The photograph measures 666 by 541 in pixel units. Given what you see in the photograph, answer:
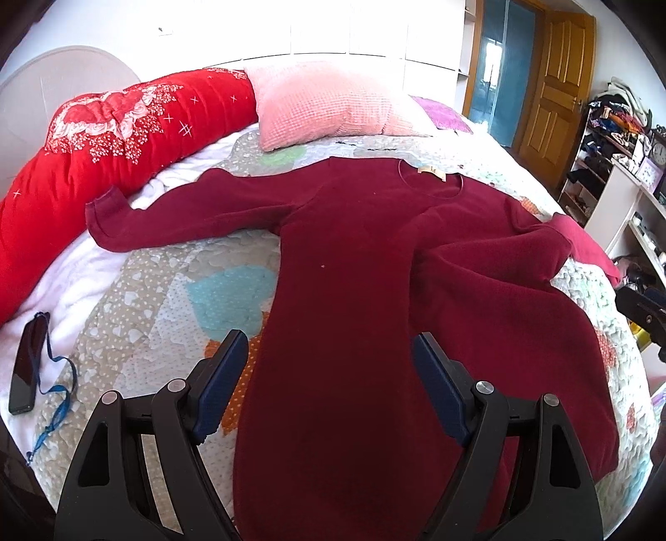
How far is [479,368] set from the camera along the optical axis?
0.516 ft

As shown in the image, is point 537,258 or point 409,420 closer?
point 409,420

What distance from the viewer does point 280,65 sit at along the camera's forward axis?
443 millimetres

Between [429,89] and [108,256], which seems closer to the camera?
[108,256]

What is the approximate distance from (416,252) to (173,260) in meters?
0.250

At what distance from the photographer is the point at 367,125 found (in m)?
0.455

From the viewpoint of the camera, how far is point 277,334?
0.598ft

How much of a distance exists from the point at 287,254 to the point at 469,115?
116.67 inches

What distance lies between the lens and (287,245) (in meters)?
0.240

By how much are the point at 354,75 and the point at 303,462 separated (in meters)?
0.601

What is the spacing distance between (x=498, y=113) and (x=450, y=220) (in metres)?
2.985

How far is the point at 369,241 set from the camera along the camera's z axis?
0.244 meters

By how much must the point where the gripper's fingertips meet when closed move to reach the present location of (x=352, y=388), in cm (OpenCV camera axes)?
(1.6, 4.0, 2.4)

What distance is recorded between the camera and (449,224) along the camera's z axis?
0.263 m

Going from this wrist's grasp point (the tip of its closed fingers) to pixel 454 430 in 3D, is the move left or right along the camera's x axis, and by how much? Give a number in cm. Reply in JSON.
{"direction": "right", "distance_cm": 4.0}

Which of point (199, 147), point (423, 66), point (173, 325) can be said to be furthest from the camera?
point (423, 66)

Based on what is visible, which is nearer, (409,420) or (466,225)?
(409,420)

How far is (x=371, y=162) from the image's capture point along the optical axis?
0.371 meters

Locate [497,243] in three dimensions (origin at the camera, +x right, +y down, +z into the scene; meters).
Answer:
(0.175, -0.030, 0.225)

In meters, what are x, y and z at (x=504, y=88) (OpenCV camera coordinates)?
(1.895, -1.995, 1.725)

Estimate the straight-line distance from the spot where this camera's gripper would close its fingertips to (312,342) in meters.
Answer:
0.051

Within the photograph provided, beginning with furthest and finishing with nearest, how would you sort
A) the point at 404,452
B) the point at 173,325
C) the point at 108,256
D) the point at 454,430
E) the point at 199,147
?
1. the point at 199,147
2. the point at 108,256
3. the point at 173,325
4. the point at 404,452
5. the point at 454,430

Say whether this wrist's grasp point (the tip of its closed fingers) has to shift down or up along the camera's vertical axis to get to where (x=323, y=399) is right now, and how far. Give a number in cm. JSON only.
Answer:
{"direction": "down", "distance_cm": 4.6}

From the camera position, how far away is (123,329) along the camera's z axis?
18.0cm

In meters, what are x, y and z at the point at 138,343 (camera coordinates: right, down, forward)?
(-0.167, 0.062, 0.174)

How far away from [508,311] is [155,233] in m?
0.375

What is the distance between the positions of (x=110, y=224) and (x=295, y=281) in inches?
12.96
